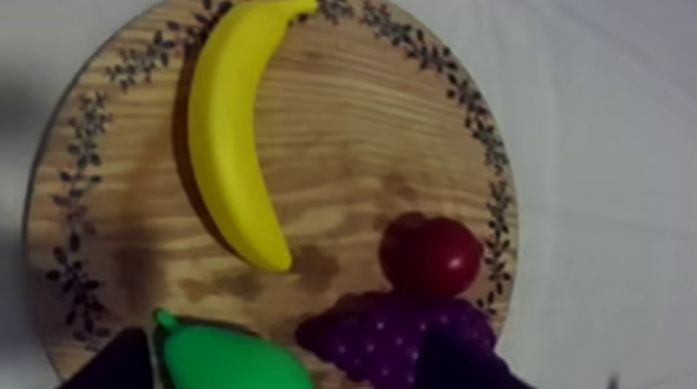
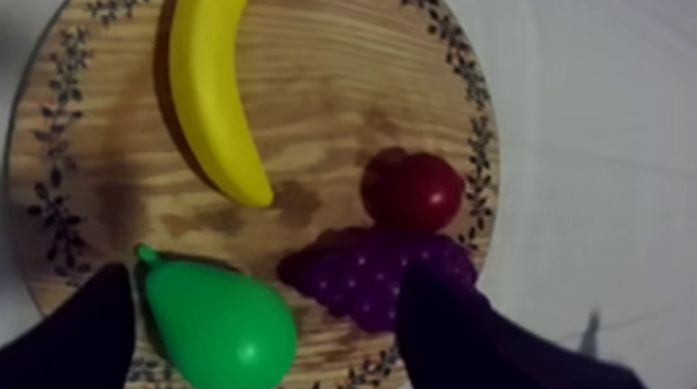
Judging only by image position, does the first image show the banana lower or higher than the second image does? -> lower
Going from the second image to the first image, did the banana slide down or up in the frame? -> down
